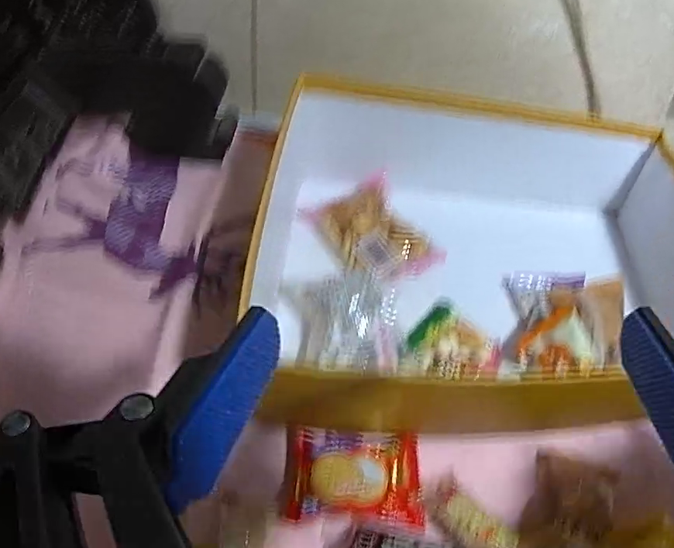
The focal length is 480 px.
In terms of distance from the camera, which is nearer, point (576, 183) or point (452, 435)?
point (452, 435)

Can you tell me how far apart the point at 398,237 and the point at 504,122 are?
0.13 metres

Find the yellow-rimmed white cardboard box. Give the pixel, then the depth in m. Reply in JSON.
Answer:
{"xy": [448, 398], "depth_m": 0.229}

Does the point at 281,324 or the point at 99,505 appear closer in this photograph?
the point at 99,505

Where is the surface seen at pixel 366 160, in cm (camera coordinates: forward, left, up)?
(39.9, -2.4, 9.6)

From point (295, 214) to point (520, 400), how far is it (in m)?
0.25

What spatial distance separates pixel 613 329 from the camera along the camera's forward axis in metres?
0.32

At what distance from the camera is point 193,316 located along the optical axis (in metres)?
0.35

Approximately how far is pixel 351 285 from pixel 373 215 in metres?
0.06

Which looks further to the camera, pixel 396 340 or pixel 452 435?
pixel 396 340

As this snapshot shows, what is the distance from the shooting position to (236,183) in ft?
1.43

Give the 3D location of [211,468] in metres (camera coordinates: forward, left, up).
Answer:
(0.090, 0.027, -0.040)

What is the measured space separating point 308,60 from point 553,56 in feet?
0.81

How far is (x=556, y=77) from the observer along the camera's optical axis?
0.42 m

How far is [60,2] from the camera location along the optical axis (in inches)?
12.15

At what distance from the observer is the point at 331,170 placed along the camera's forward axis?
0.41m

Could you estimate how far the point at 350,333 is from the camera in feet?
1.15

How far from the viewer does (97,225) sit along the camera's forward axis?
390 millimetres
